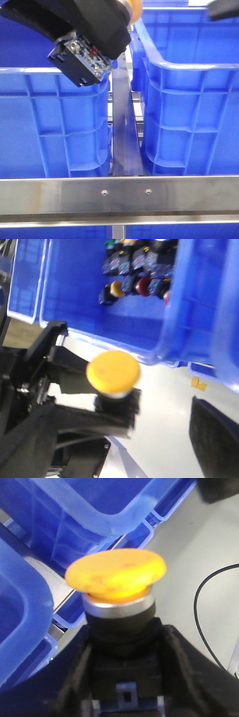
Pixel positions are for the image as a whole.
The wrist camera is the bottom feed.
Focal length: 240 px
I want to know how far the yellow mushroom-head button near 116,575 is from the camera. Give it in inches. 3.6 in
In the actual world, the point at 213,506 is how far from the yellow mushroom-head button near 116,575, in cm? 134.0 cm
